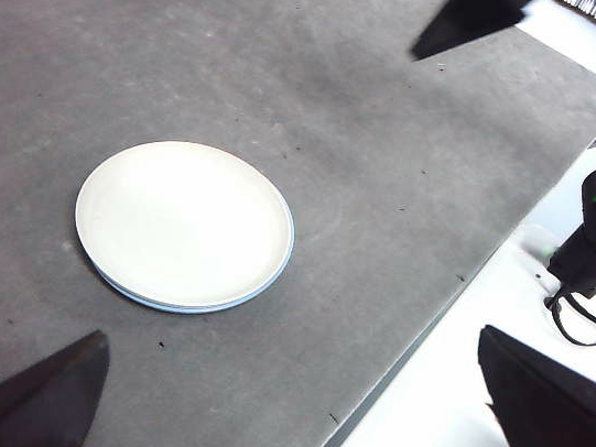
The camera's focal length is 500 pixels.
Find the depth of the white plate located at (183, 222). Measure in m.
0.508 m.

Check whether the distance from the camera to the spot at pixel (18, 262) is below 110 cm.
Yes.

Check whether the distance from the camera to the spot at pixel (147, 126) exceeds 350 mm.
Yes.

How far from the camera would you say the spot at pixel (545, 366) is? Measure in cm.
9.8 cm.

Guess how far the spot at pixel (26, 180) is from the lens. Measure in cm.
51.2 cm.

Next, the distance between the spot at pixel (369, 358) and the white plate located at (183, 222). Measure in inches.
8.9 in.

